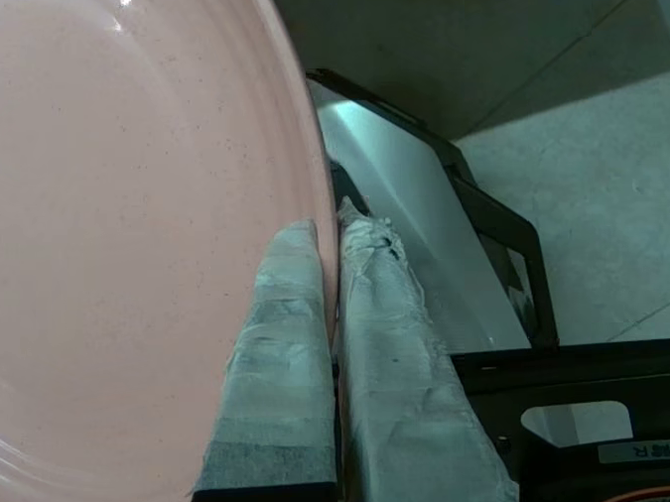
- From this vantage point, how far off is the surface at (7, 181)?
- 0.177 m.
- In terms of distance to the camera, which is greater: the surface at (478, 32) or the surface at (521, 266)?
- The more distant is the surface at (478, 32).
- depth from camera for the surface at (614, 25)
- Depth: 0.780 m.
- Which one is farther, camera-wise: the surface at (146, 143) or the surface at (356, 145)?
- I'd go with the surface at (356, 145).
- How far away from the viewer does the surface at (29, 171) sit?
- Estimated at 0.175 m.
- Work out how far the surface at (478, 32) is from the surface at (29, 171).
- Looks like 0.745 m.
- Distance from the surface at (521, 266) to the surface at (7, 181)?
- My estimate is 0.567 m.
